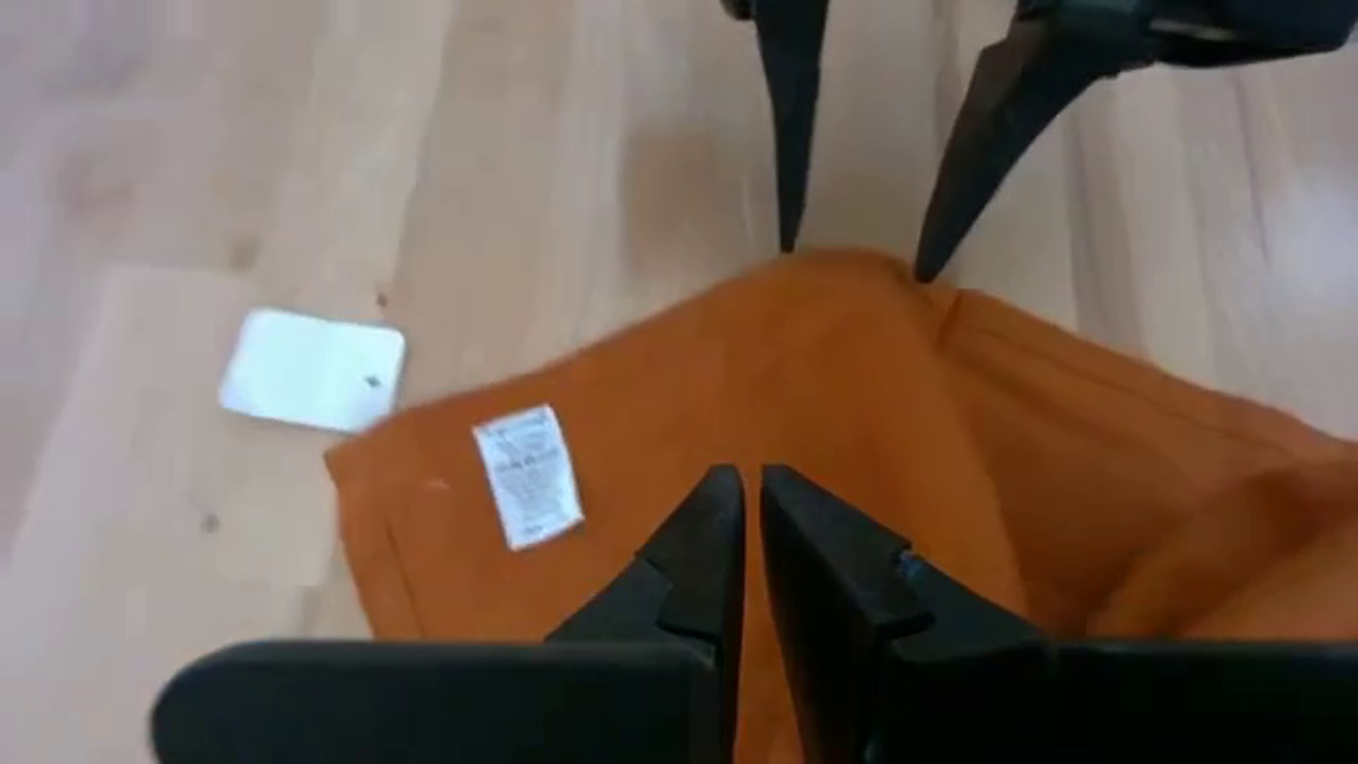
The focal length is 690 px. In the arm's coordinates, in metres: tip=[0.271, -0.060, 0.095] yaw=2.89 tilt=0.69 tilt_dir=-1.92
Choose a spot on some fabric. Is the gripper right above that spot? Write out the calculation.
Fabric: pixel (1125, 499)
Spot straight below the gripper: (692, 564)
Offset right in the image ≈ 0.137 m
Offset up in the image ≈ 0.020 m
Image right, in the arm's axes = (cos(yaw), sin(yaw)) = (cos(2.89), sin(2.89)) = (-0.969, 0.249)
Image up, in the arm's axes = (-sin(yaw), cos(yaw)) = (-0.249, -0.969)
Move = offset right × image right + offset up × image up = 0.137 × (-0.969, 0.249) + 0.020 × (-0.249, -0.969) = (-0.138, 0.015) m
Goal = tip + move = (0.271, -0.060) + (-0.138, 0.015) = (0.133, -0.045) m
Distance to move = √((-0.138)² + 0.015²) = 0.139 m
Lined up (within 0.02 m)? 0.139 ≥ 0.02, so no
